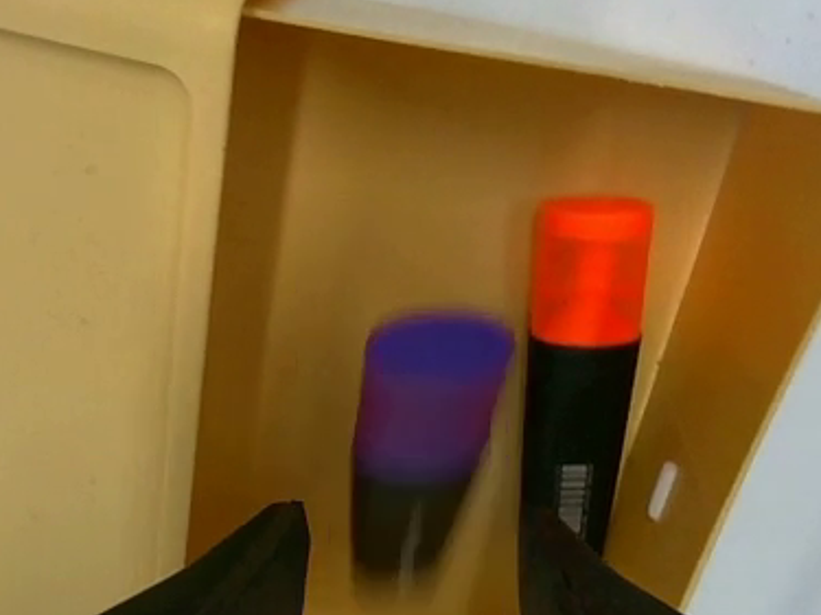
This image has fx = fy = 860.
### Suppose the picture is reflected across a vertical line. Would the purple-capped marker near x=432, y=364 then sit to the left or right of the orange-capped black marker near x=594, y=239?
right

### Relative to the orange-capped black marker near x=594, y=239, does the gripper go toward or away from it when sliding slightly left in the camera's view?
away from

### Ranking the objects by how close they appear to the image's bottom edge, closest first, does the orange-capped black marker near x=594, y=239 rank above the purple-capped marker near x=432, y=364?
no

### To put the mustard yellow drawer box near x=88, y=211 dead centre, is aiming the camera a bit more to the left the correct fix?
yes

